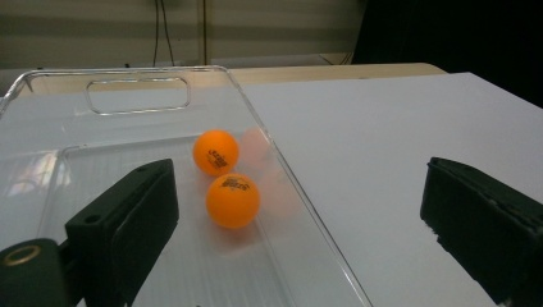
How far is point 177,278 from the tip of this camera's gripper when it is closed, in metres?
0.127

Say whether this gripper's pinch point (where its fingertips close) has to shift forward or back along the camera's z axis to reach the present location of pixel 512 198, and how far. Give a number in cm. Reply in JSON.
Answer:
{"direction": "back", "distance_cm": 4.8}

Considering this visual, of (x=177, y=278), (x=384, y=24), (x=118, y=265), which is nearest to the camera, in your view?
(x=118, y=265)

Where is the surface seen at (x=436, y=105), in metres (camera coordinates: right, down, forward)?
(0.265, -0.078, 0.445)

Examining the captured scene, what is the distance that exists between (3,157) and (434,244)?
1.251 ft

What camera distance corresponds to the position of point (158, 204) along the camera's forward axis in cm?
7.8

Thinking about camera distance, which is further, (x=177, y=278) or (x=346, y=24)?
(x=346, y=24)

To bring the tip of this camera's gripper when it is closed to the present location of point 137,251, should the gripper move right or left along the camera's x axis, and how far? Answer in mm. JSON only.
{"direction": "left", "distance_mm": 42}

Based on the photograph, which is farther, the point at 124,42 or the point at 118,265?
the point at 124,42

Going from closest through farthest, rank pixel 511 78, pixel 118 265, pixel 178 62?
pixel 118 265 < pixel 511 78 < pixel 178 62

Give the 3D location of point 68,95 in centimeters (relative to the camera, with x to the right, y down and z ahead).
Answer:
(-17.2, -4.9, 23.3)

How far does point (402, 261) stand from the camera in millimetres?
218

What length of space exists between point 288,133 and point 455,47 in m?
1.115

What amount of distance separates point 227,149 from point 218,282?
101 millimetres

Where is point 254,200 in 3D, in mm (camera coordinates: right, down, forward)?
(-13, 33, 200)

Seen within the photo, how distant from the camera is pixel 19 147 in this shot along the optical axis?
0.254 meters

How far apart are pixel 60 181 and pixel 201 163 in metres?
0.121

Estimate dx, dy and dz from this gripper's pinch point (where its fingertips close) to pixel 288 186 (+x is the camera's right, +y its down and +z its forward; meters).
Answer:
(0.007, 0.023, 0.149)

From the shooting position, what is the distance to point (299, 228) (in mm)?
228

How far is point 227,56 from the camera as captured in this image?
1.529 metres

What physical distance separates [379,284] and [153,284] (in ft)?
0.515

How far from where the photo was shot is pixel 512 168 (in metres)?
0.339

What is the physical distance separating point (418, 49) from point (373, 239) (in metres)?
1.260

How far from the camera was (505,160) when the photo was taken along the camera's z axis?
0.350 m

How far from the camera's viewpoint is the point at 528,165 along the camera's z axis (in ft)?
1.143

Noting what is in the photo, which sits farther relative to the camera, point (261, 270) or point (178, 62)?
point (178, 62)

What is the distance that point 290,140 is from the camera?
32.1 cm
